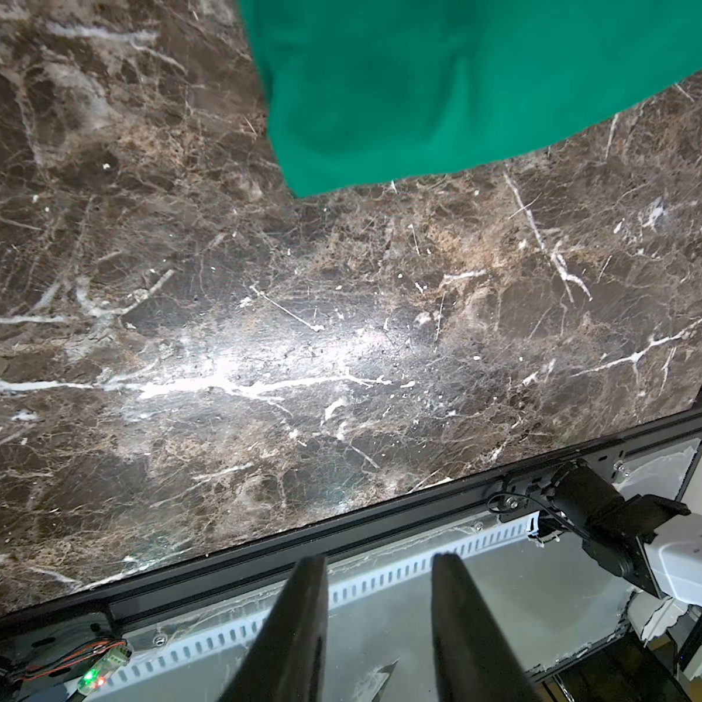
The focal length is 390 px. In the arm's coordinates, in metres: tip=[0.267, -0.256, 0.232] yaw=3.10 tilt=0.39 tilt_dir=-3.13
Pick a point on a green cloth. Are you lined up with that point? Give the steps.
Green cloth: at (419, 123)
Spot straight below the gripper: (258, 294)
Gap right in the picture ≈ 0.113 m
Gap up in the picture ≈ 0.101 m
Picture right, in the arm's axes = (cos(yaw), sin(yaw)) = (cos(3.10), sin(3.10)) = (-0.999, 0.042)
Picture up, in the arm's axes = (-sin(yaw), cos(yaw)) = (-0.042, -0.999)
Move = gap right × picture right + gap up × picture up = 0.113 × (-0.999, 0.042) + 0.101 × (-0.042, -0.999) = (-0.117, -0.096) m
Goal = tip + move = (0.267, -0.256) + (-0.117, -0.096) = (0.150, -0.352) m
Length of the move = √((-0.117)² + (-0.096)²) = 0.151 m
Lined up (within 0.02 m)? 0.151 ≥ 0.02, so no
